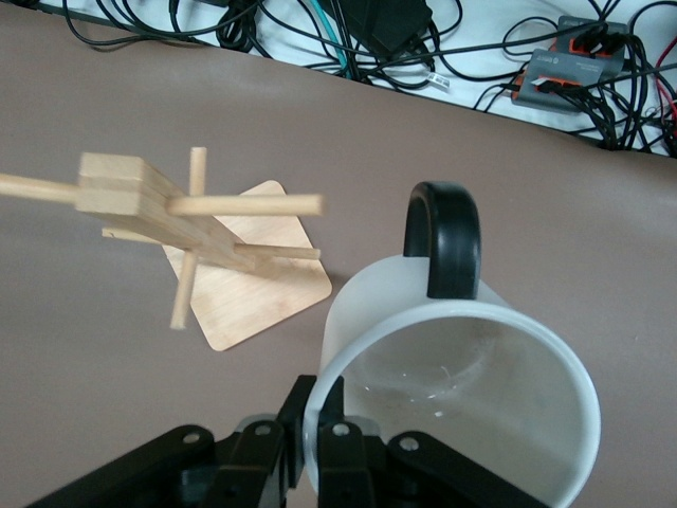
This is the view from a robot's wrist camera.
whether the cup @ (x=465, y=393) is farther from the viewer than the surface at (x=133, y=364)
no

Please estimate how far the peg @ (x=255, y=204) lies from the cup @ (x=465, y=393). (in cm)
12.9 cm

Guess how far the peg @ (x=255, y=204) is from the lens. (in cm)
18.7 cm

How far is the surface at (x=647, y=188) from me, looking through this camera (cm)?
54.7 cm

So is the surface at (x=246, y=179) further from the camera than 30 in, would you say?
no

